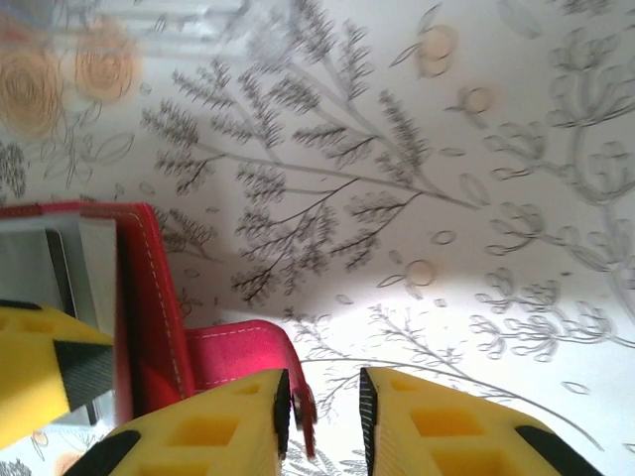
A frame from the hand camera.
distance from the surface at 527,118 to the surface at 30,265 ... 7.6 inches
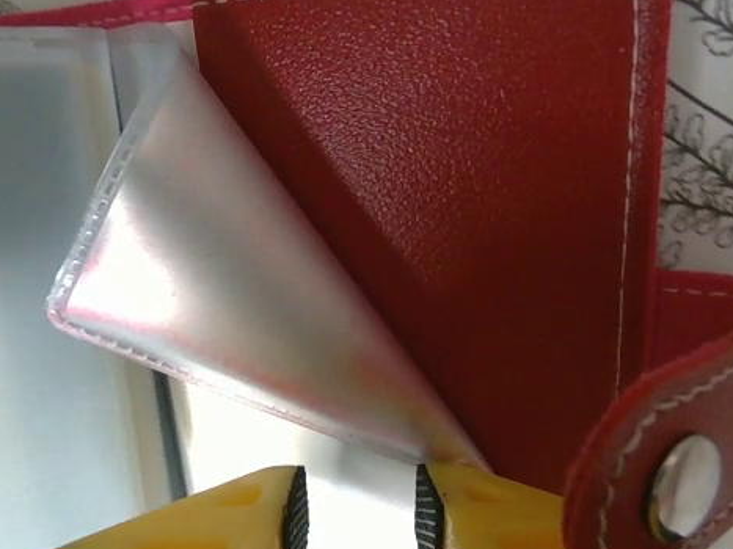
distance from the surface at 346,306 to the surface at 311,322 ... 0.2 inches
